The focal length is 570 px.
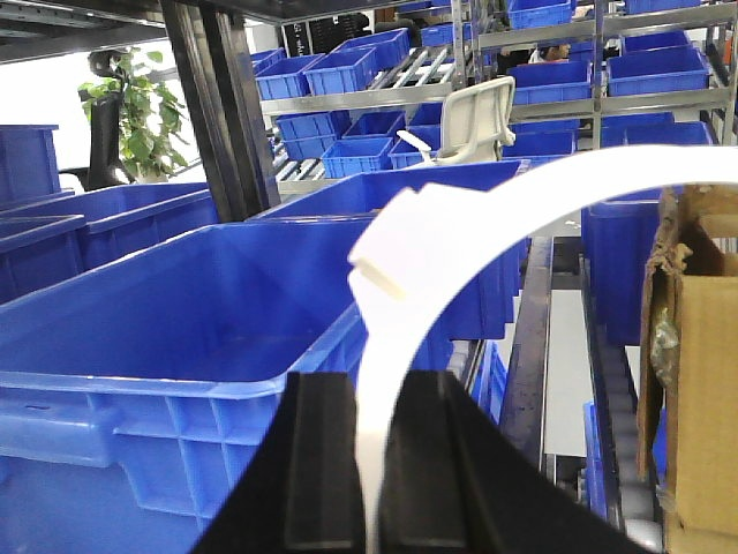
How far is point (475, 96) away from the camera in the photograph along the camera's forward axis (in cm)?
209.1

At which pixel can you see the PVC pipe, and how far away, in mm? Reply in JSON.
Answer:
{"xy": [460, 226], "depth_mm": 105}

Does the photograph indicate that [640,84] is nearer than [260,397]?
No

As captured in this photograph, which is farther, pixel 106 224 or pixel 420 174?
pixel 420 174

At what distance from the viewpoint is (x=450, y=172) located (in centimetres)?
106.4

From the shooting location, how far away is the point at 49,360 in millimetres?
496

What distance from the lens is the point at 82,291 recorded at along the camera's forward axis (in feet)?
1.74

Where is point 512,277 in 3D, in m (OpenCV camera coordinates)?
(0.154, 0.019, 0.630)

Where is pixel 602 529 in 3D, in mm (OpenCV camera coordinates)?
(28, 33, 71)

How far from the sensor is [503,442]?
0.09 m

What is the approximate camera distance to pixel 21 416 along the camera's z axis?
292 mm

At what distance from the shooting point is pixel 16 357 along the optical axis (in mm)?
468

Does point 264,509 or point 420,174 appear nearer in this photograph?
point 264,509

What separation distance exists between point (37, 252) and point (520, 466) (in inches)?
31.58

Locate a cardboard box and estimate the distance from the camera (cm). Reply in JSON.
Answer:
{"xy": [692, 368], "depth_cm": 27.2}

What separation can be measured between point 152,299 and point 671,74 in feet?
8.09

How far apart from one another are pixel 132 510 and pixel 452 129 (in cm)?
194.3

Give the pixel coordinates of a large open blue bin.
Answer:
[173,382]

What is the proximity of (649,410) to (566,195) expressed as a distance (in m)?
0.27

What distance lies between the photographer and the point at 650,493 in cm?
39.4
